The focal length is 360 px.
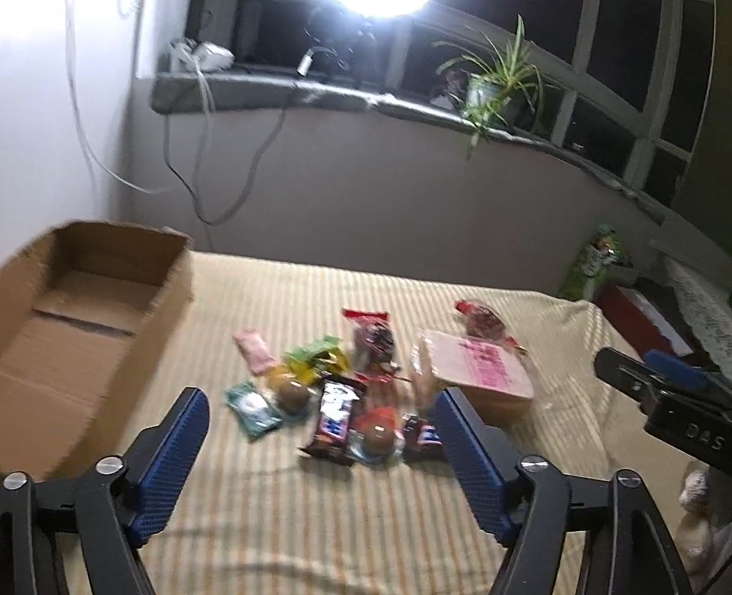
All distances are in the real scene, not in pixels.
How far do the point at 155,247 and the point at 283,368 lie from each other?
177 mm

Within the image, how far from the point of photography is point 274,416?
0.247 meters

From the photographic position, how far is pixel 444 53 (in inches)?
47.72

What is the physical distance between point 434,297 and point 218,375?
0.272m

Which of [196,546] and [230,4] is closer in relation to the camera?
[196,546]

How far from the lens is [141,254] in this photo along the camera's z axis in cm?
30.8

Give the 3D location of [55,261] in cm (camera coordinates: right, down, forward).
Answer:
(-32.1, -3.8, 27.1)

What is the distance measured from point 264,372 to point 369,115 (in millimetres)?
553

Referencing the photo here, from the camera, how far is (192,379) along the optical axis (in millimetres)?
255

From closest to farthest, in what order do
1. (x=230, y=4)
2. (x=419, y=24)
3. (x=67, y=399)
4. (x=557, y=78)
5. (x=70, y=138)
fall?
(x=67, y=399)
(x=70, y=138)
(x=230, y=4)
(x=419, y=24)
(x=557, y=78)

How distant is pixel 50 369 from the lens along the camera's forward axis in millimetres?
202

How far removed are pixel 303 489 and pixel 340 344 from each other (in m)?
0.149

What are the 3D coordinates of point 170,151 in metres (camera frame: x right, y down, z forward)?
(-0.377, -0.290, 0.589)

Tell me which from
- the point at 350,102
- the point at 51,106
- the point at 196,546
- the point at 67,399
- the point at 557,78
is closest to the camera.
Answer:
the point at 196,546

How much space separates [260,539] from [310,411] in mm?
110

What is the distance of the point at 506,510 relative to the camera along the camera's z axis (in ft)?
0.222

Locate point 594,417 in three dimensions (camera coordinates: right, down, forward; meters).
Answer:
(0.250, 0.127, 0.316)

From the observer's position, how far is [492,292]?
0.482 metres

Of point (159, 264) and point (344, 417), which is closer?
point (344, 417)

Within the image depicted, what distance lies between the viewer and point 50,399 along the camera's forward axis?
0.183 metres

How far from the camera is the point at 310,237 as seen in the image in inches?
30.18

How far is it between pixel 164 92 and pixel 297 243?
429 mm

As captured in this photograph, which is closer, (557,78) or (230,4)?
(230,4)
